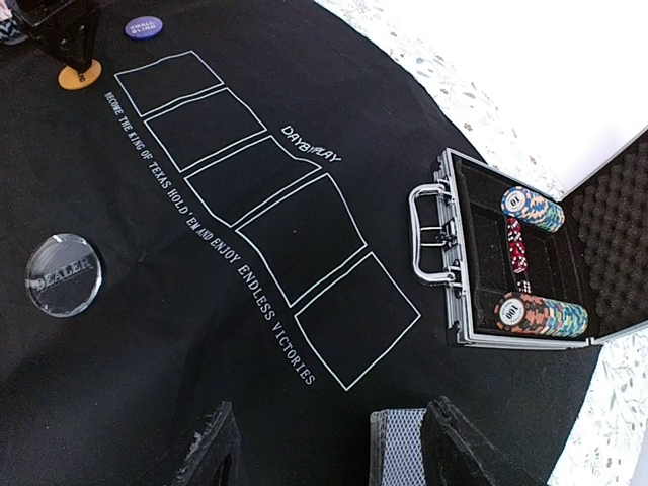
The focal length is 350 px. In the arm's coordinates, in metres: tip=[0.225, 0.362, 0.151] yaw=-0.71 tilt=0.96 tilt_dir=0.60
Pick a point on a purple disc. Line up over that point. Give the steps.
Purple disc: at (143, 27)
Going straight down, the gripper lands at: (261, 410)
Offset right in the picture ≈ -0.181 m
Offset up in the picture ≈ 0.377 m
Picture right, in the arm's axes = (cos(yaw), sin(yaw)) = (cos(-0.71), sin(-0.71)) = (0.758, -0.652)
Picture up, in the arm's axes = (-sin(yaw), cos(yaw)) = (0.652, 0.758)
Move = offset right × picture right + offset up × picture up = -0.181 × (0.758, -0.652) + 0.377 × (0.652, 0.758) = (0.109, 0.404) m
Goal = tip + move = (0.225, 0.362) + (0.109, 0.404) = (0.334, 0.766) m
Distance to move = √(0.109² + 0.404²) = 0.418 m
Lined up before the move (within 0.02 m)? 0.418 ≥ 0.02, so no
